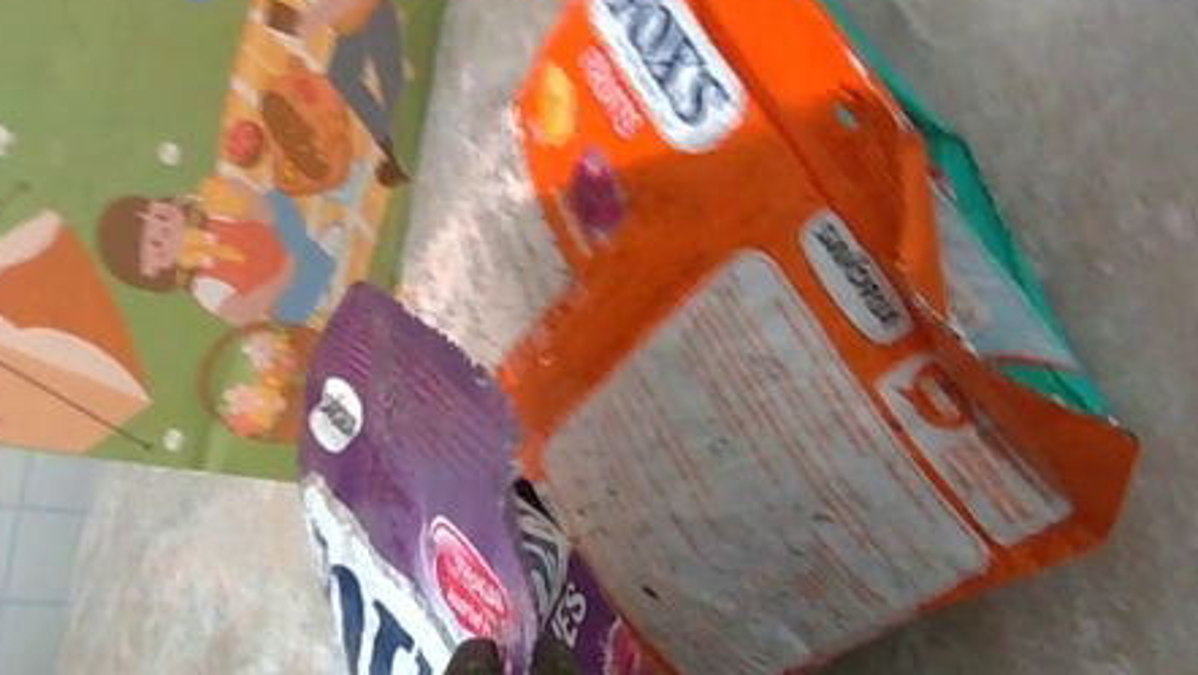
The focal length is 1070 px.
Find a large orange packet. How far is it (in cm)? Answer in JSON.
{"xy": [814, 416], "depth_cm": 15.8}
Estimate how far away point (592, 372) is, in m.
0.188
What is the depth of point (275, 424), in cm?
34.8
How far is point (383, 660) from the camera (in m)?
0.129
